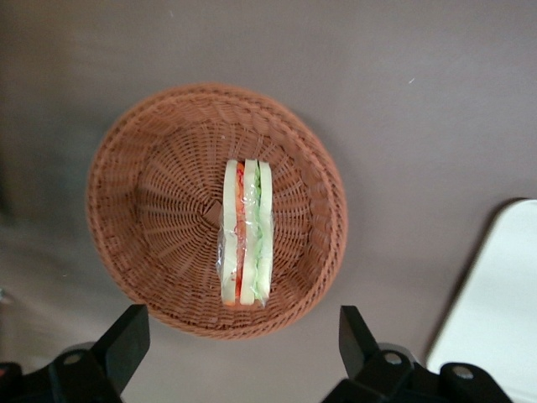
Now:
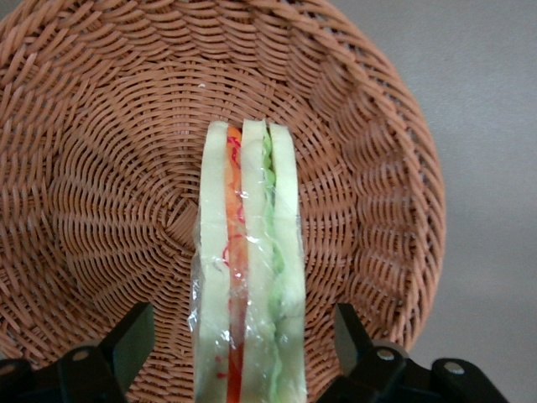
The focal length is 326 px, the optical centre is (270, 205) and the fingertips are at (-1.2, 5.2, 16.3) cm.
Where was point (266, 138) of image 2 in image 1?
[257, 170]
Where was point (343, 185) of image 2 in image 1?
[302, 193]
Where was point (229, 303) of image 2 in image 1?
[237, 251]
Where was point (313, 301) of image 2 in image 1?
[286, 258]
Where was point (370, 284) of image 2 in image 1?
[316, 248]
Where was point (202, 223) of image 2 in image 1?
[224, 215]
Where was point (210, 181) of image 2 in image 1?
[228, 193]
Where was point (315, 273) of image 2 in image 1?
[287, 242]
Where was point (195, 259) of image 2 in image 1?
[220, 232]
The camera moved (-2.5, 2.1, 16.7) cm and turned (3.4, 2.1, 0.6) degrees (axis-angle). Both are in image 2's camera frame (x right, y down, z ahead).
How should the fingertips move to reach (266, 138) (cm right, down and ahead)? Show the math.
Same point in image 1: (257, 170)
Lens distortion: small
Without the rotation = (257, 170) rotated by (-3.4, -2.1, -0.6) degrees = (245, 190)
Disparity in y = 190 - 138 = 52 px
Pixels from centre = 190 - 205 = -15 px
Depth = (focal length * move down - pixels from centre * move ahead) / disparity = (326 * 2.1 - (-15) * 16.7) / 52 = (684.6 - (-250.5)) / 52 = 935.1 / 52 = 18.0 cm
Right of the camera = (x - centre x) * depth / focal length = (266 - 270) * 18.0 / 326 = -0.2 cm
Down from the camera = (y - centre y) * depth / focal length = (138 - 205) * 18.0 / 326 = -3.7 cm
From the fingertips = (right, down, depth) - fingertips = (-0.2, -3.7, 18.0) - (-1.2, 5.2, 16.3) = (1.0, -8.9, 1.7) cm
Would the fingertips close on that exact spot? no
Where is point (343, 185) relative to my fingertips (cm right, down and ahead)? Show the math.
Same point in image 1: (302, 193)
Lens distortion: small
Without the rotation = (302, 193) rotated by (-3.4, -2.1, -0.6) degrees = (290, 212)
Disparity in x = 290 - 343 = -53 px
Pixels from centre = 290 - 270 = 20 px
Depth = (focal length * move right - pixels from centre * move ahead) / disparity = (326 * (-2.5) - 20 * 16.7) / (-53) = (-815 - 334) / (-53) = -1149 / (-53) = 21.7 cm
Right of the camera = (x - centre x) * depth / focal length = (343 - 270) * 21.7 / 326 = 4.9 cm
Down from the camera = (y - centre y) * depth / focal length = (185 - 205) * 21.7 / 326 = -1.3 cm
From the fingertips = (right, down, depth) - fingertips = (4.9, -1.3, 21.7) - (-1.2, 5.2, 16.3) = (6.1, -6.5, 5.4) cm
Would the fingertips close on that exact spot? no
